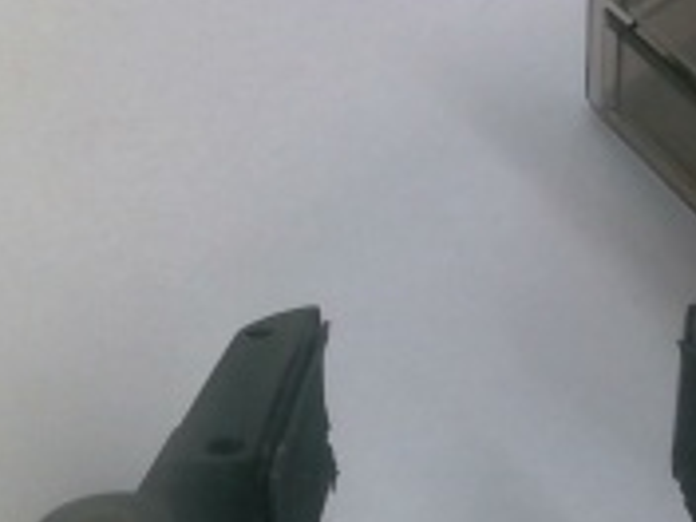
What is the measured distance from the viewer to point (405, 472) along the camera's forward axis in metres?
0.182

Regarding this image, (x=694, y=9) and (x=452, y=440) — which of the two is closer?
(x=694, y=9)

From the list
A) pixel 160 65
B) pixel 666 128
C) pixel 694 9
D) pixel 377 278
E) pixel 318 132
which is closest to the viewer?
pixel 694 9

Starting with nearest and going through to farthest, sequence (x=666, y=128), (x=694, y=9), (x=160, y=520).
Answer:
(x=160, y=520) < (x=694, y=9) < (x=666, y=128)

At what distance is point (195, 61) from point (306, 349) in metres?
0.176

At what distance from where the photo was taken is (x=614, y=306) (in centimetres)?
18.6

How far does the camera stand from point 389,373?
19.3 centimetres

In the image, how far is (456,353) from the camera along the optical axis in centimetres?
19.1

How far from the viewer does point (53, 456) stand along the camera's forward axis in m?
0.206

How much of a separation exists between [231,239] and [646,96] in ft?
0.346

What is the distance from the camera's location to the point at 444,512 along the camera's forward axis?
17.5cm

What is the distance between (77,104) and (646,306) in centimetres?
16.9

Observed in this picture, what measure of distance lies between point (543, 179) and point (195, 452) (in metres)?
0.149

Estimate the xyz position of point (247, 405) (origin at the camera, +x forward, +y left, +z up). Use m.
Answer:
(0.082, 0.009, -0.014)

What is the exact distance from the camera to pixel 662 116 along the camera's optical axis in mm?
180

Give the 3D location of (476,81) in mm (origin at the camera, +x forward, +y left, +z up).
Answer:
(224, -34, 46)

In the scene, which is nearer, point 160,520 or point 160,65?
point 160,520

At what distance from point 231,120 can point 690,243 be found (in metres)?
0.124

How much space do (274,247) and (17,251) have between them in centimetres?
7.2

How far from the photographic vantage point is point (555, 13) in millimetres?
228

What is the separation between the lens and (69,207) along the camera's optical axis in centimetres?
23.9

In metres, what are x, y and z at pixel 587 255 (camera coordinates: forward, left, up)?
(0.194, -0.055, 0.001)

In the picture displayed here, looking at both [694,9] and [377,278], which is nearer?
[694,9]
